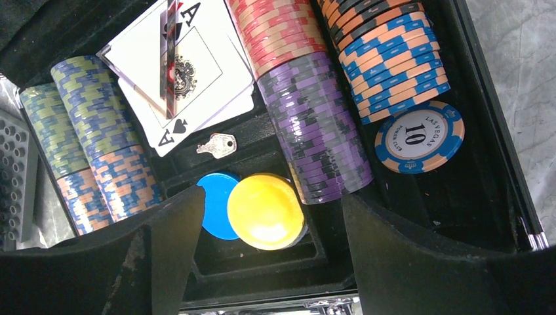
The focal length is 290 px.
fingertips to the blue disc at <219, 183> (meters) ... 0.059
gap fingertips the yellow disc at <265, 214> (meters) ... 0.034
